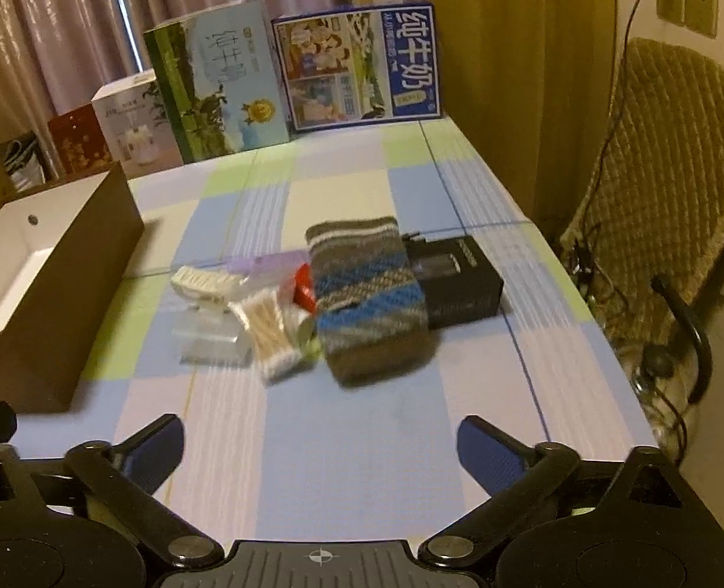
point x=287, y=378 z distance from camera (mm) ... 372
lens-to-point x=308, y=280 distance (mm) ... 421
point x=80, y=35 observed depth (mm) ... 1200
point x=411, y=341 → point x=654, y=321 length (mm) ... 668
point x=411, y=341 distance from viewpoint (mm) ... 356
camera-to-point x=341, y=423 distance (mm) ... 333
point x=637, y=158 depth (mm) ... 748
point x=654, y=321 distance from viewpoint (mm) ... 741
